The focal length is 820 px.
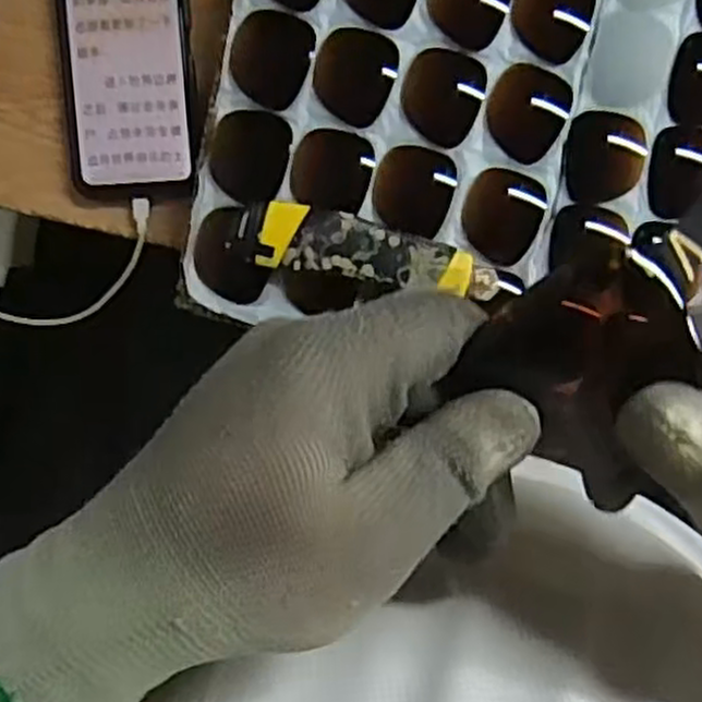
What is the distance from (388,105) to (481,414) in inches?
12.68

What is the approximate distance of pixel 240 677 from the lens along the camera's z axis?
245 mm

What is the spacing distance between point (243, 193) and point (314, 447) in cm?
33.3

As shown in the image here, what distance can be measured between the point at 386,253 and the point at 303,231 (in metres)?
0.050

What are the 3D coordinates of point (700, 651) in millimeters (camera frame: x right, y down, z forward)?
(122, 105, 278)

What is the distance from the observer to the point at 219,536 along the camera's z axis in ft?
0.632

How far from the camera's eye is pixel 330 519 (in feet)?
0.632

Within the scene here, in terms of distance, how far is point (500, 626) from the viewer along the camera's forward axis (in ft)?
0.853

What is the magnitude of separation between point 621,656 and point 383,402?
131 millimetres

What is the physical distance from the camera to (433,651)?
0.824 ft

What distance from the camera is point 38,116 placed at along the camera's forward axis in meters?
0.552

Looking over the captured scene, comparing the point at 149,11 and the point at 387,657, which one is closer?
the point at 387,657

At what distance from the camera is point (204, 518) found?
0.194 metres

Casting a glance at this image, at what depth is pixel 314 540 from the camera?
190mm

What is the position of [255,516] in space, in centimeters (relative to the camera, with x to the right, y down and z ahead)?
(-2.2, 3.8, 19.1)

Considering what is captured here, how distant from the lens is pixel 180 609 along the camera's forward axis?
7.73 inches

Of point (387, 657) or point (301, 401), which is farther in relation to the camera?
point (387, 657)

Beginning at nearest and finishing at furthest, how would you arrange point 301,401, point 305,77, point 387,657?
point 301,401 → point 387,657 → point 305,77

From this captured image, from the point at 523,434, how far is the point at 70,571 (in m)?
0.120

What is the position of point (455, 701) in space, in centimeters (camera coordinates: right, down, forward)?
(3.1, 10.1, 23.4)

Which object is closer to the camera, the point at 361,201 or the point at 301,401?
the point at 301,401

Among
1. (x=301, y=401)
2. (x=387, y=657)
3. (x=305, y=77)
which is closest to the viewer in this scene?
(x=301, y=401)

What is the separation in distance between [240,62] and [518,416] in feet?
1.166
